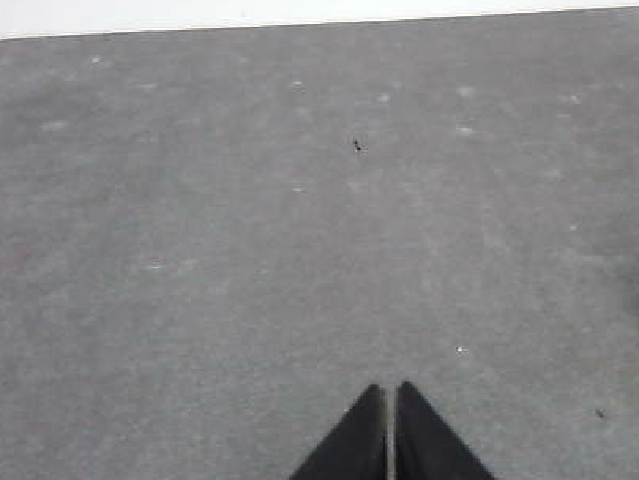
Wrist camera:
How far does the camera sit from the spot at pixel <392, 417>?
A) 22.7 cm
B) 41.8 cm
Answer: A
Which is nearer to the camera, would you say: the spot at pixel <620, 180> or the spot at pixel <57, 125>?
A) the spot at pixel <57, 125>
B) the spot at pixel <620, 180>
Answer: B
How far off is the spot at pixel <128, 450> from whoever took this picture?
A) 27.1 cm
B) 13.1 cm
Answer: A
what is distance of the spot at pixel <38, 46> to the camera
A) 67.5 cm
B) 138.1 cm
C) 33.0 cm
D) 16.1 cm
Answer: A
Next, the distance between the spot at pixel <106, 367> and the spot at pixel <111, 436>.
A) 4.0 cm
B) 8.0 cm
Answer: A
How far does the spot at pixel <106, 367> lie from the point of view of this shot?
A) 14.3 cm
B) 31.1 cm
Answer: B
